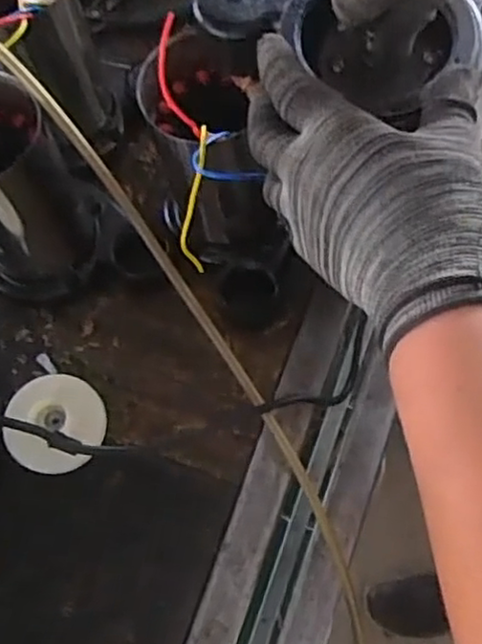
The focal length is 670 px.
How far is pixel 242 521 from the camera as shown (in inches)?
20.58

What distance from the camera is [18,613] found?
50.5 cm

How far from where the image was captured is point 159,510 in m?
0.54

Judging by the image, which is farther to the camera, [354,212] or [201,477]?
[201,477]

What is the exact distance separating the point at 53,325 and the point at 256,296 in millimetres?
182

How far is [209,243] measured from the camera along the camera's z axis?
0.58m

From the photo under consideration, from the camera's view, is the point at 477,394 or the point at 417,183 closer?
the point at 477,394

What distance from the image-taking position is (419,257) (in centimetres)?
29.8

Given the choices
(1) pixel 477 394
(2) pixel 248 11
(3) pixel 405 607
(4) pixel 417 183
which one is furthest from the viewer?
(3) pixel 405 607

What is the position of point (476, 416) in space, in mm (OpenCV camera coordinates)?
(96, 39, 264)

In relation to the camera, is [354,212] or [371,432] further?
[371,432]

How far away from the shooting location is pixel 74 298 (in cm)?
60.7

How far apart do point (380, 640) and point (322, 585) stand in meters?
0.78

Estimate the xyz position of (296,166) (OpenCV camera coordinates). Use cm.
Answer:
(2.9, -7.9, 35.5)

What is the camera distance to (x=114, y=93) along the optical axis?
0.68 meters

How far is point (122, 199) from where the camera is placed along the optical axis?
494 millimetres

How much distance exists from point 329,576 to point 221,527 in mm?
94

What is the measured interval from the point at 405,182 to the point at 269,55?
0.12 meters

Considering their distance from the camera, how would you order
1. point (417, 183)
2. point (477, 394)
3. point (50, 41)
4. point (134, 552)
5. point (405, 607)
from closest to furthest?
point (477, 394) → point (417, 183) → point (134, 552) → point (50, 41) → point (405, 607)

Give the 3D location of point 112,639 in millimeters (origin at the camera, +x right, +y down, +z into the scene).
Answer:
(-101, 248, 502)

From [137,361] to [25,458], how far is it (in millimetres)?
120

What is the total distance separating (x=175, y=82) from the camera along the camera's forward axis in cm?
51.4

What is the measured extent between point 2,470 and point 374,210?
14.75 inches
